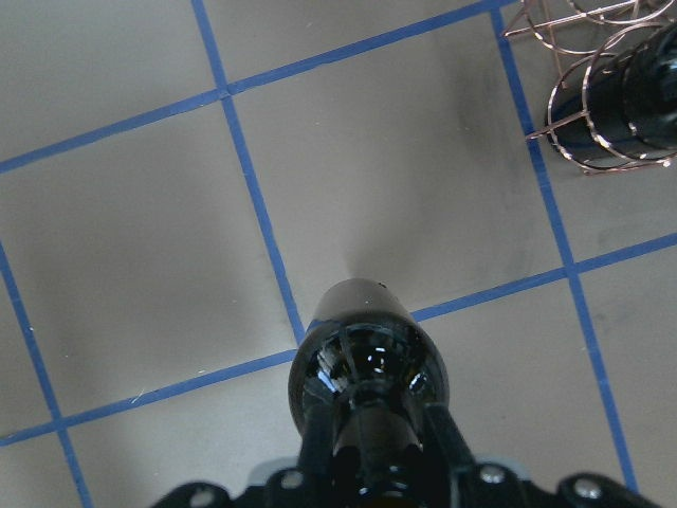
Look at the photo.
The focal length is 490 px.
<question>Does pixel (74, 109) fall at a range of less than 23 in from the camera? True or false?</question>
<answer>True</answer>
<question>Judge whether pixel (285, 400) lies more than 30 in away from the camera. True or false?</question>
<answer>False</answer>
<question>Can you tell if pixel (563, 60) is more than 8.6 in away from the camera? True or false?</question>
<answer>True</answer>
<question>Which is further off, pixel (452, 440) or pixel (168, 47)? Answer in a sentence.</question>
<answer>It would be pixel (168, 47).</answer>
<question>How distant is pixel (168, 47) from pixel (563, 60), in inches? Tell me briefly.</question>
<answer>Estimated: 13.4 in.</answer>
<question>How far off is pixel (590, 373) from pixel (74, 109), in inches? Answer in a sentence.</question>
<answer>That's roughly 20.2 in.</answer>
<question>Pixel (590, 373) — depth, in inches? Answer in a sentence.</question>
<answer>It's about 16.9 in away.</answer>
